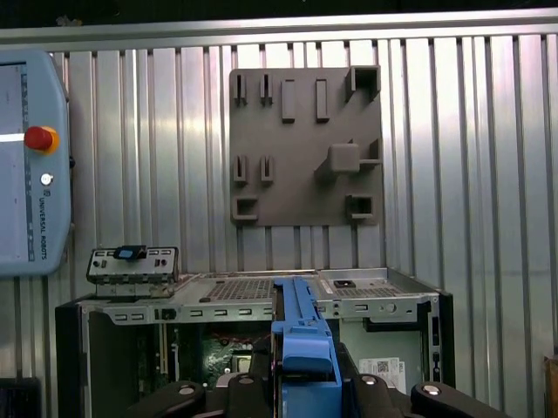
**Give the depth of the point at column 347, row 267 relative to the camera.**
About 18.8 inches

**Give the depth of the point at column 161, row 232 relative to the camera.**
About 18.9 inches

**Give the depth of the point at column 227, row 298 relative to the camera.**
About 12.9 inches

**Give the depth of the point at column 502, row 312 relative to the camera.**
About 18.9 inches

